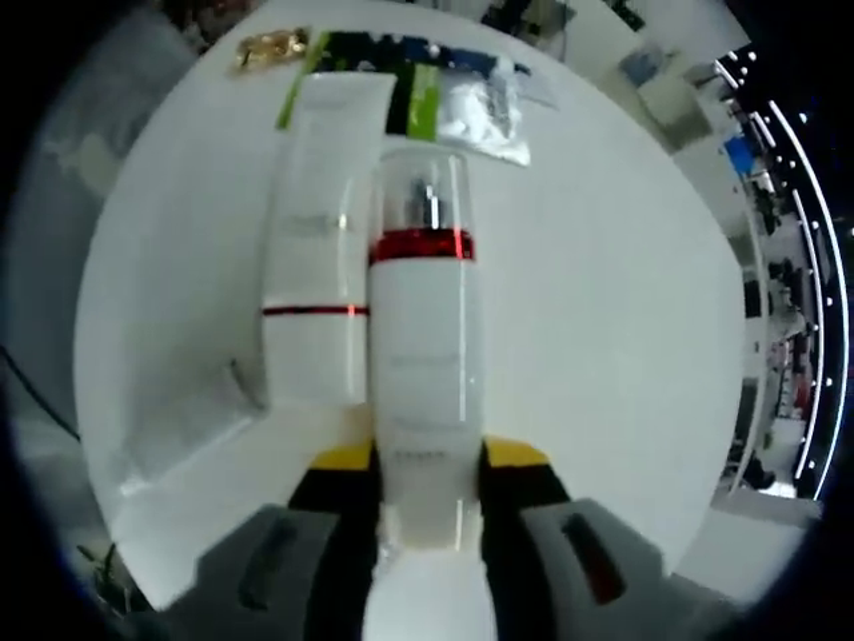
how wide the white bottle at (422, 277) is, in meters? 0.038 m
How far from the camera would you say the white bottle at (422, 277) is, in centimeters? Close to 9.3 cm.
